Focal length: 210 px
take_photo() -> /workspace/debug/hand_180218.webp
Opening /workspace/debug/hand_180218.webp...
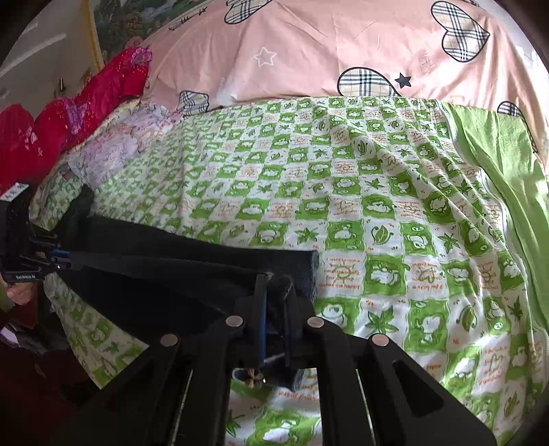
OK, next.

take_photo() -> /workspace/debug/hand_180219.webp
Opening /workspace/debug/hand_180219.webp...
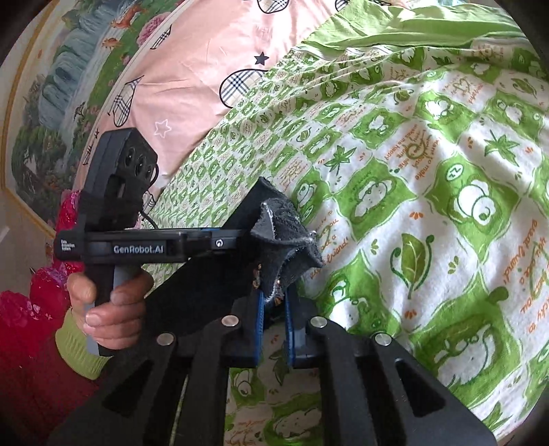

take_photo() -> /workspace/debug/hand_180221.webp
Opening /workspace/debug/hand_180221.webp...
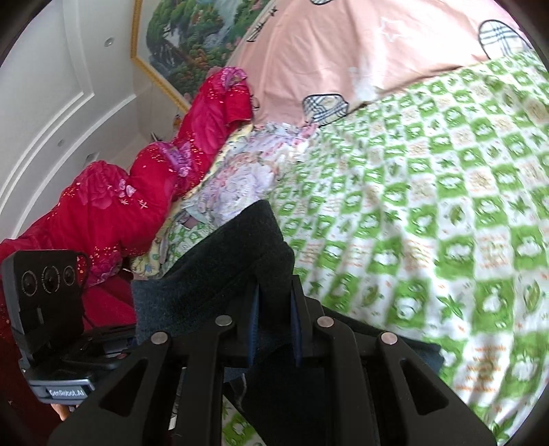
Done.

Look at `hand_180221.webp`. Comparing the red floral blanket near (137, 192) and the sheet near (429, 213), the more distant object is the red floral blanket.
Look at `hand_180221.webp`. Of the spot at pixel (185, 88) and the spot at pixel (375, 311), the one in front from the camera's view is the spot at pixel (375, 311).
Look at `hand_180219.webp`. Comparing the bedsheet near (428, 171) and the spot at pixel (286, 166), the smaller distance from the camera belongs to the bedsheet near (428, 171).
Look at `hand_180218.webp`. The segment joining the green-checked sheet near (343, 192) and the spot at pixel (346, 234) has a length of 78 millimetres.
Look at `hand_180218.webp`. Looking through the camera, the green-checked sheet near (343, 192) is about 260 millimetres away.
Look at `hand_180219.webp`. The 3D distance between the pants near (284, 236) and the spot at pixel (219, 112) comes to 558 millimetres.
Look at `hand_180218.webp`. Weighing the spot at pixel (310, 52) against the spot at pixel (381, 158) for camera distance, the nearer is the spot at pixel (381, 158).
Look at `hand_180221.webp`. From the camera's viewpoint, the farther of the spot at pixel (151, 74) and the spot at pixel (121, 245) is the spot at pixel (151, 74).
